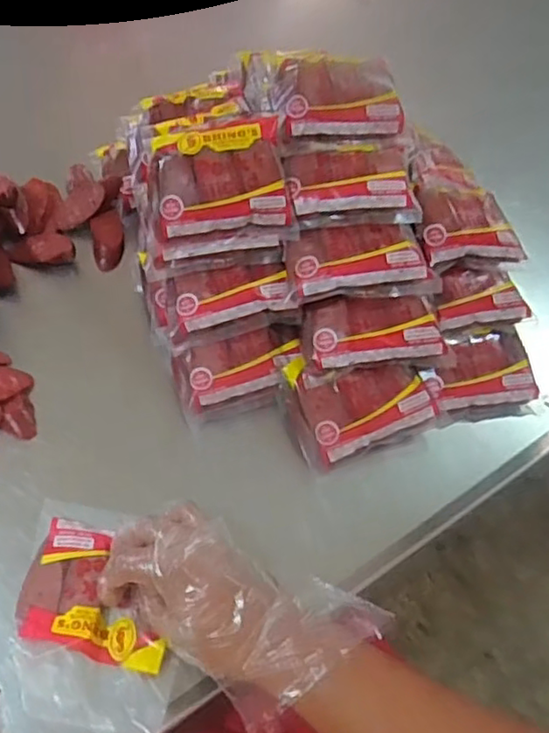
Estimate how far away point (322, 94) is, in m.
0.603
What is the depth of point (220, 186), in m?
0.574
